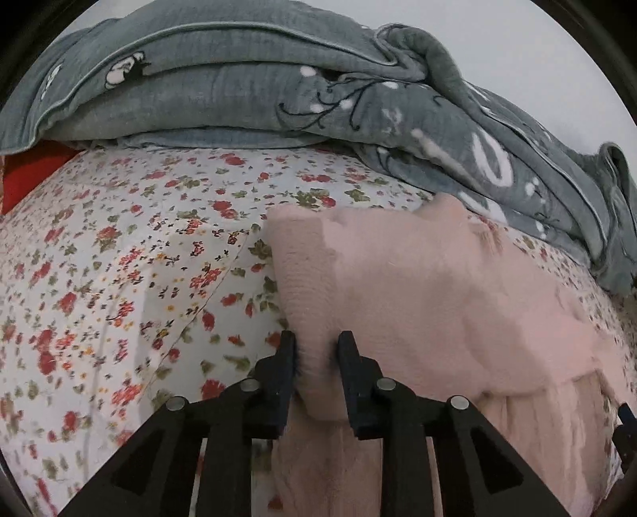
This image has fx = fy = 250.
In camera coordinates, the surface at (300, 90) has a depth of 0.225 metres.
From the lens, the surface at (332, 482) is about 0.084 metres away.
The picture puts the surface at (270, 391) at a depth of 0.077 metres.
